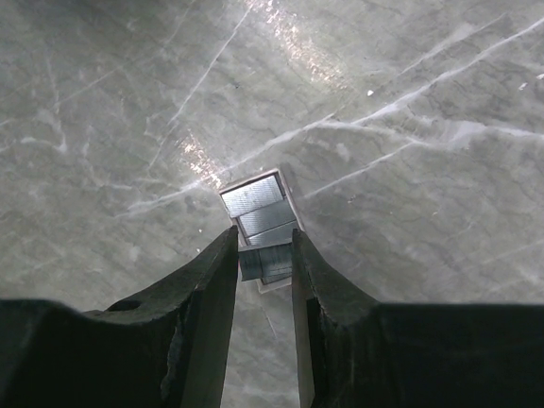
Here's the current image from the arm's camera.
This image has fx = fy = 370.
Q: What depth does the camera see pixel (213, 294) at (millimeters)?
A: 94 millimeters
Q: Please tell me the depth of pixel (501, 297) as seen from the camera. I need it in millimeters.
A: 182 millimeters
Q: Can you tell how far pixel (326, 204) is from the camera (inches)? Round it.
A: 7 inches
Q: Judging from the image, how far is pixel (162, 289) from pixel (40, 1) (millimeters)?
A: 167 millimeters
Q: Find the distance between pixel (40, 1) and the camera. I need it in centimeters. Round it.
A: 17 centimeters
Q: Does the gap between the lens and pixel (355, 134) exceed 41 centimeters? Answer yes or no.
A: No
